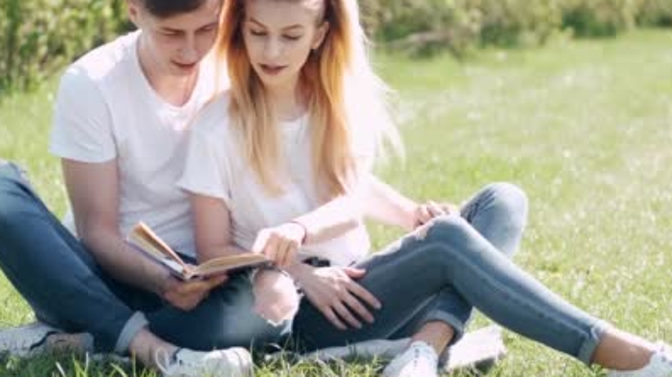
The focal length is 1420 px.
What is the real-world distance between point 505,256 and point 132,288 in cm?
111

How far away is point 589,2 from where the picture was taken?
19.9 m

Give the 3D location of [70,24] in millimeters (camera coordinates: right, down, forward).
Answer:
(-2039, -1259, 10824)

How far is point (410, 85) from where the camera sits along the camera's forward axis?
13.4m

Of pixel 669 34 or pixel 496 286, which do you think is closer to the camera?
pixel 496 286

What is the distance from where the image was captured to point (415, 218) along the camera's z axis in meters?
4.48

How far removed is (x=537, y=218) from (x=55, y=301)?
3.39 meters

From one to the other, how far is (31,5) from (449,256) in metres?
6.90

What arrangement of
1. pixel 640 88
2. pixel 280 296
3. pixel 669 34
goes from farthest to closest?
pixel 669 34 → pixel 640 88 → pixel 280 296

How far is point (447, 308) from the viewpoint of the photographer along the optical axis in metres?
4.13

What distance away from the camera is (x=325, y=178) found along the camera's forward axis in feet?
14.0

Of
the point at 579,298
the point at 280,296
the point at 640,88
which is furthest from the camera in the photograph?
the point at 640,88

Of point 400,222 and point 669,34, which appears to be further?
point 669,34

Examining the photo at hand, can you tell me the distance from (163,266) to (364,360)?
641mm

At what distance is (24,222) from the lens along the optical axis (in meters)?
3.97

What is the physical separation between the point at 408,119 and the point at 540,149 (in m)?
1.75

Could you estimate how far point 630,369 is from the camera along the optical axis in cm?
402

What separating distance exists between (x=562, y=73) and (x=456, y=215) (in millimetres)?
11090

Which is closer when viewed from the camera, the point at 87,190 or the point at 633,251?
the point at 87,190

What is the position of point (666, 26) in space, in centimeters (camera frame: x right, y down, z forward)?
(507, -250, 2195)

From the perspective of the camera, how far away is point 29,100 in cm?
1001

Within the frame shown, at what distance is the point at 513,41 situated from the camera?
17581mm

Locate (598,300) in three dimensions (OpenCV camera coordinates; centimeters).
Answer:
(97, 41, 529)
